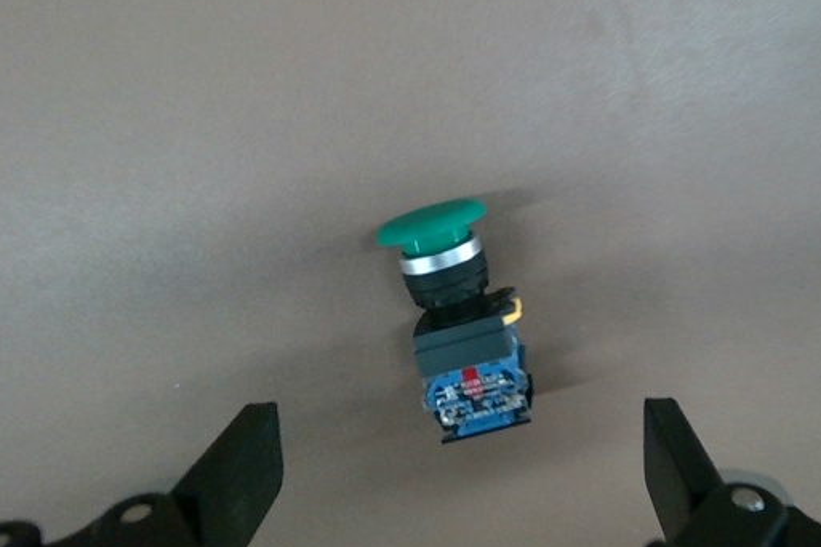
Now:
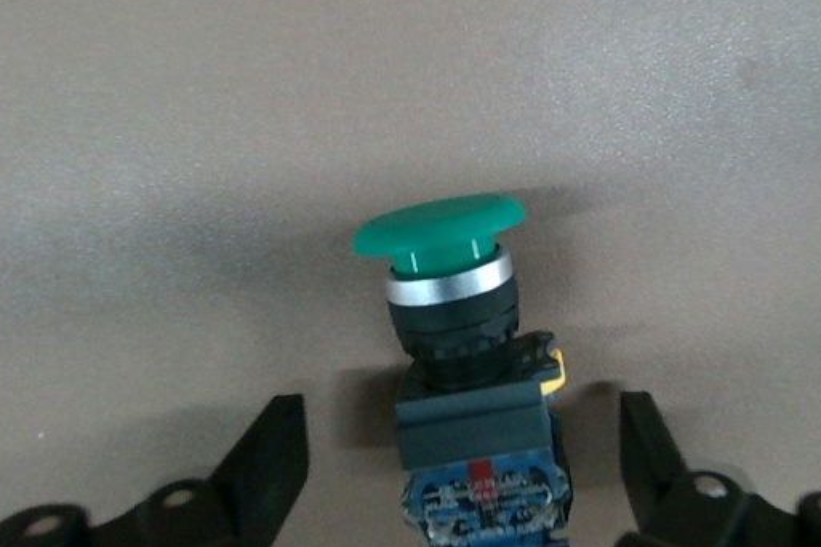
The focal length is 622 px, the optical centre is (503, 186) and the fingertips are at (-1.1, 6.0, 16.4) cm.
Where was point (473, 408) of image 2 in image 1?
[462, 336]
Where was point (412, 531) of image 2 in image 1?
[430, 419]
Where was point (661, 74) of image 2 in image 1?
[573, 108]
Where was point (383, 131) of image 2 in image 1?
[388, 162]
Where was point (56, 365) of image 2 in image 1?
[183, 337]
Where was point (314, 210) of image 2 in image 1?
[347, 219]
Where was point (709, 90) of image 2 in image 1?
[607, 116]
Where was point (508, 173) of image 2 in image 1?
[476, 182]
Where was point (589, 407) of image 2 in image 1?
[540, 331]
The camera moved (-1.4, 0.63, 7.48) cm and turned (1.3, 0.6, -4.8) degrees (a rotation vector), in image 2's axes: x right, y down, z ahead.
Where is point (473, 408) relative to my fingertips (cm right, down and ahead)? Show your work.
Same point in image 1: (462, 336)
Lens distortion: small
With the camera's turn undone = (462, 336) rotated by (-1.3, -0.6, 4.8) degrees = (442, 347)
Parallax in y = 347 − 408 = -61 px
Pixels from centre = 347 − 186 = 161 px
Depth = (focal length × move down − pixels from centre × move ahead) ÷ parallax = (622 × 0.63 − 161 × 7.48) ÷ (-61) = (391.86 − 1204.28) ÷ (-61) = -812.42 ÷ (-61) = 13.3 cm
Right of the camera = (x − centre x) × depth ÷ focal length = (473 − 503) × 13.3 ÷ 622 = -0.6 cm
Down from the camera = (y − centre y) × depth ÷ focal length = (408 − 186) × 13.3 ÷ 622 = 4.7 cm
Offset = (right, down, depth) − fingertips = (-0.6, 4.7, 13.3) − (-1.1, 6.0, 16.4) = (0.5, -1.3, -3.1) cm
Between the fingers? maybe
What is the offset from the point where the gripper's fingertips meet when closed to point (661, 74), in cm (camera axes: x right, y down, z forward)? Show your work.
Same point in image 1: (573, 108)
Lens distortion: small
With the camera's turn undone = (573, 108) rotated by (-1.3, -0.6, 4.8) degrees = (572, 128)
Parallax in x = 572 − 661 = -89 px
Pixels from centre = 572 − 503 = 69 px
Depth = (focal length × move right − pixels from centre × move ahead) ÷ parallax = (622 × (-1.4) − 69 × 7.48) ÷ (-89) = (-870.8 − 516.12) ÷ (-89) = -1386.92 ÷ (-89) = 15.6 cm
Right of the camera = (x − centre x) × depth ÷ focal length = (661 − 503) × 15.6 ÷ 622 = 4.0 cm
Down from the camera = (y − centre y) × depth ÷ focal length = (74 − 186) × 15.6 ÷ 622 = -2.8 cm
Offset = (right, down, depth) − fingertips = (4.0, -2.8, 15.6) − (-1.1, 6.0, 16.4) = (5.1, -8.8, -0.8) cm
Between the fingers? no
